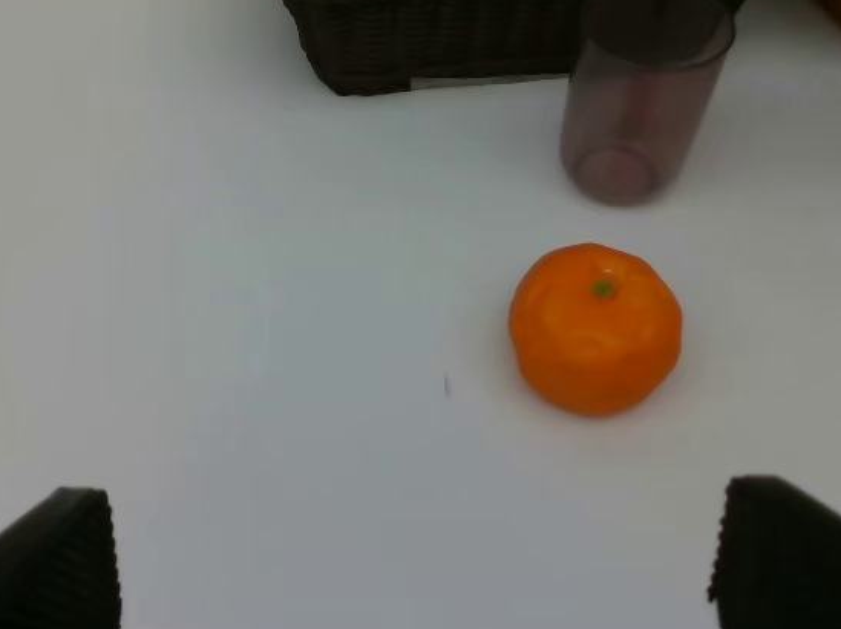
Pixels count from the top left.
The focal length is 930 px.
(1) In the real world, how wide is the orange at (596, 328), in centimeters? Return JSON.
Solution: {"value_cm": 7.5}
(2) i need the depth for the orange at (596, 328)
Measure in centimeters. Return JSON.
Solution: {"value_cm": 39.2}
